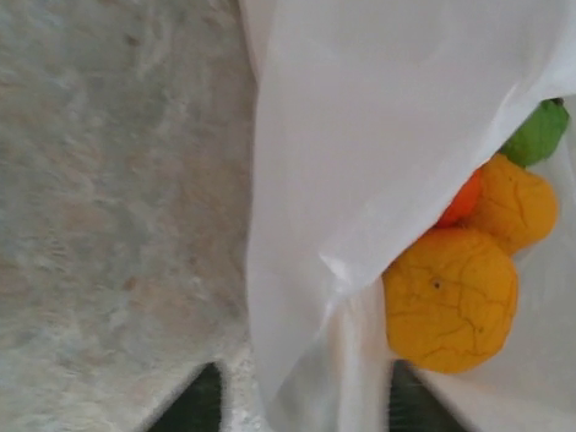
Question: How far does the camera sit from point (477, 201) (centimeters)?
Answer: Close to 24.6 cm.

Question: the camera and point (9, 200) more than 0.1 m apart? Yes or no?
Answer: yes

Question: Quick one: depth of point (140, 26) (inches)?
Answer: Around 7.5 in.

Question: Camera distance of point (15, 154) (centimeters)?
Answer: Maybe 15.6 cm.

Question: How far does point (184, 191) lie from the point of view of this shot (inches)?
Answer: Its depth is about 7.6 in.

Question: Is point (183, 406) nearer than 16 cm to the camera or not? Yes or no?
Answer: yes

